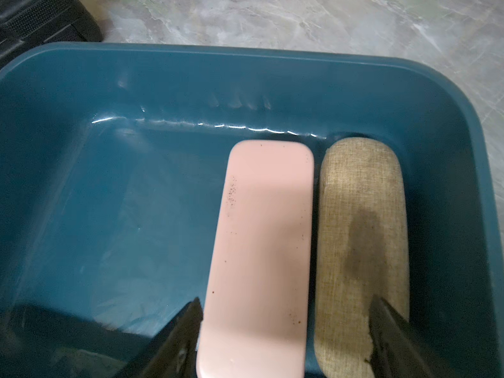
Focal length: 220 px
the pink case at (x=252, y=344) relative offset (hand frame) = left by 1in, down by 2in, forward by 1in
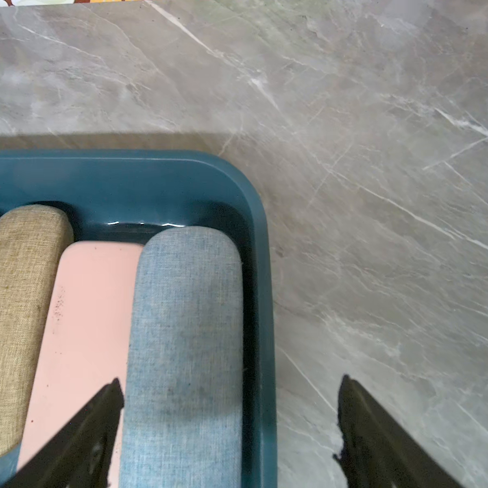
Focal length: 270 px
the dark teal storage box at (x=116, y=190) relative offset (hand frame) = left by 3in, up by 1in, forward by 5in
